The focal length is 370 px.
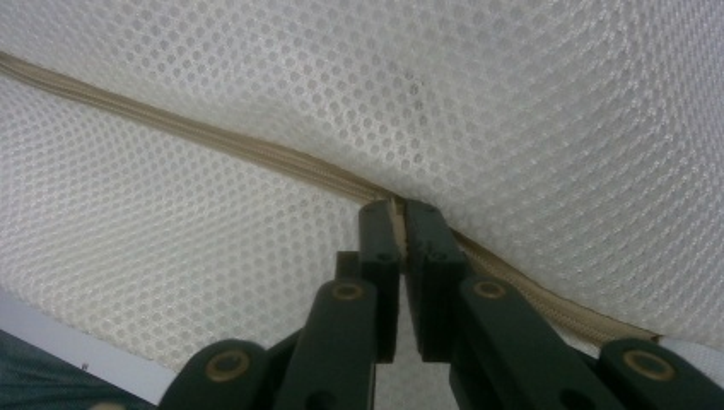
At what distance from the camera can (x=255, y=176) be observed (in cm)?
11.6

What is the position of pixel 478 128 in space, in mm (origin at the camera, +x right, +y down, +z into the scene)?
(36, -23, 113)

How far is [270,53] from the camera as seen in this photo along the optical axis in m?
0.117

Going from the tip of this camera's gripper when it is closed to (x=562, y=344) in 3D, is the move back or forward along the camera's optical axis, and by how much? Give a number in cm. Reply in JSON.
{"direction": "back", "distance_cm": 5.8}

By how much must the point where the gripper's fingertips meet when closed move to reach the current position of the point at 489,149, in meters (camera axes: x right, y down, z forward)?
(0.030, -0.023, 0.001)

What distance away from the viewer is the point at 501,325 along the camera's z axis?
59mm

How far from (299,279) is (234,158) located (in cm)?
5.2

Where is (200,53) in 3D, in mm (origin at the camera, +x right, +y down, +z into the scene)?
(-53, -50, 122)

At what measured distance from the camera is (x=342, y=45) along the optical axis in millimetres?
113

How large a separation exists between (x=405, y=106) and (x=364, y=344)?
7.9 cm

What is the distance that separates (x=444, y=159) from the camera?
0.099 m

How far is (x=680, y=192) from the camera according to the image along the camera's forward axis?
118mm

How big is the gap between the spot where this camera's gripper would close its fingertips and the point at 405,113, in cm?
3.5

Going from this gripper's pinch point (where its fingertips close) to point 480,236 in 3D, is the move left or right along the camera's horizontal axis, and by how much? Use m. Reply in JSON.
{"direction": "right", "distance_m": 0.023}

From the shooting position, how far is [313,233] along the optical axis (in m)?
0.107

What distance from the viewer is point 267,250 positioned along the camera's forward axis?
0.111m

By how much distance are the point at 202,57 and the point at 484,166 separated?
9.8cm

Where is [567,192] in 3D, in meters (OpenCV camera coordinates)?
(0.064, -0.004, 0.115)

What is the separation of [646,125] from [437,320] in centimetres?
9.5

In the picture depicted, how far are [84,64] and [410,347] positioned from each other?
149 millimetres

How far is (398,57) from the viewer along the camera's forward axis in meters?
0.112

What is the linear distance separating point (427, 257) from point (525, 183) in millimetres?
59
